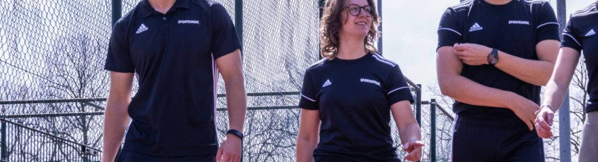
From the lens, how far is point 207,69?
5.55m

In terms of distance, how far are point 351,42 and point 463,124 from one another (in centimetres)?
88

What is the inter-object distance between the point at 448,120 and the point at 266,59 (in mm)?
6227

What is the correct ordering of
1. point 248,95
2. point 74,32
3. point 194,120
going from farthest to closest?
point 248,95, point 74,32, point 194,120

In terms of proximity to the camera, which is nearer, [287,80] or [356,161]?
[356,161]

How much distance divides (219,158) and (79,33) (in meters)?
3.13

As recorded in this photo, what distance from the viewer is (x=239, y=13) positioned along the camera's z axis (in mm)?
9536

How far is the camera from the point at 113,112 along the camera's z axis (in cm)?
576

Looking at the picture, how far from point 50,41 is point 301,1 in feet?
13.2

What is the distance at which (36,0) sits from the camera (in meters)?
7.75

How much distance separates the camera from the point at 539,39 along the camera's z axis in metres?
5.87

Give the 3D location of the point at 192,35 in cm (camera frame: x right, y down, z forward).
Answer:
(-51, -22, 554)

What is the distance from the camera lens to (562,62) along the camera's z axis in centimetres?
554

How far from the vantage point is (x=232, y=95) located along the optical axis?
5543 millimetres

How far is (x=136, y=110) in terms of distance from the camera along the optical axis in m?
5.58

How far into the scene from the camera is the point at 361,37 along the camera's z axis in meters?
6.30

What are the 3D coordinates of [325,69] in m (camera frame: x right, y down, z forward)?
(0.14, -0.06, 6.26)

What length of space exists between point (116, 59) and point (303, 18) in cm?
576

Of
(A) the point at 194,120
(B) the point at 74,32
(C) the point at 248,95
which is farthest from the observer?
(C) the point at 248,95

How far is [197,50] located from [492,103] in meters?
1.44

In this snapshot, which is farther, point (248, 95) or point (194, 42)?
point (248, 95)

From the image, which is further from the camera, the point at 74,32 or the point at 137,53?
the point at 74,32

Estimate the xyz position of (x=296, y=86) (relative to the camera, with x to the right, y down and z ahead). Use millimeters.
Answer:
(-24, 58, 11197)
